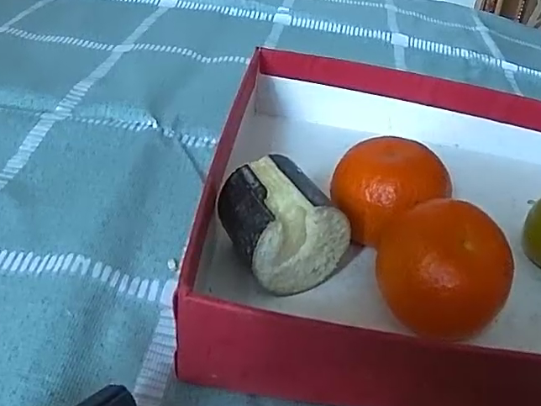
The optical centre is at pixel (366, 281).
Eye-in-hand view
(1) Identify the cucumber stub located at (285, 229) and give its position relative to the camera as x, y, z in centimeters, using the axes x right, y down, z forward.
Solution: [-1.8, -0.3, 19.0]
